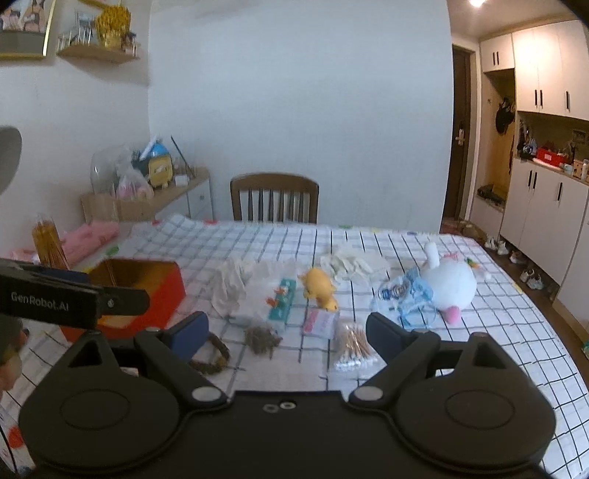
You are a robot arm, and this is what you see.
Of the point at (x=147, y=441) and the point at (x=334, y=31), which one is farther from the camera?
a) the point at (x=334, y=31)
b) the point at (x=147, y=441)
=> a
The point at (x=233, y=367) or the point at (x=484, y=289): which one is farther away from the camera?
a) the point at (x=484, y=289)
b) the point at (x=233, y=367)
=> a
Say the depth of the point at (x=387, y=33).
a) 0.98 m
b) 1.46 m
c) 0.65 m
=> a
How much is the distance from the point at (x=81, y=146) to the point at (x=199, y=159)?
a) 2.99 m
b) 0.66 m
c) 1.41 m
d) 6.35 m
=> b
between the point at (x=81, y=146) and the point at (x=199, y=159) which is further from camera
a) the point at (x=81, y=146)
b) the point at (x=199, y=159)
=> b
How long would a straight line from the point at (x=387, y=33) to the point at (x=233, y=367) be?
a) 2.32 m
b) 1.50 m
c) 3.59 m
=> b
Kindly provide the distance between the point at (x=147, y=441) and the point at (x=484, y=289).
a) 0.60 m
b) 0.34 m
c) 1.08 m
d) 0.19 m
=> a
